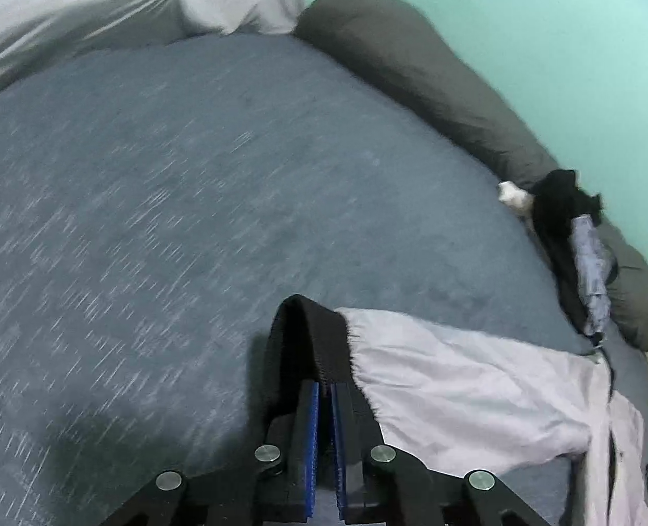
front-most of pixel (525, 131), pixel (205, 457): Pixel (205, 457).
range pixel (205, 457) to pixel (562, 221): 0.807 metres.
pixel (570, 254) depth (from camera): 0.593 metres.
